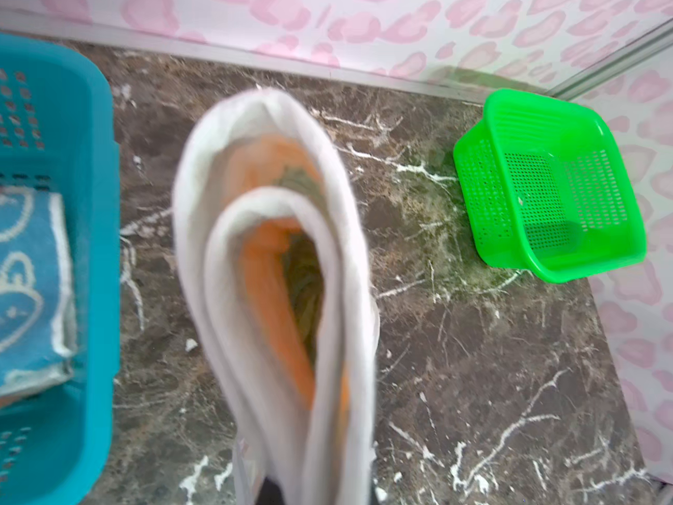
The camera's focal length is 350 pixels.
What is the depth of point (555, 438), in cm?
52.1
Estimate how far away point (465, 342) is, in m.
0.483
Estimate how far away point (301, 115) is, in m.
0.080
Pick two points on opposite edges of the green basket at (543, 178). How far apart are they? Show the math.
Actual size ≈ 26.4 cm
Edge pixels: (522, 92), (570, 279)
Size in the image = √((570 − 522)² + (279 − 92)²) = 193 px
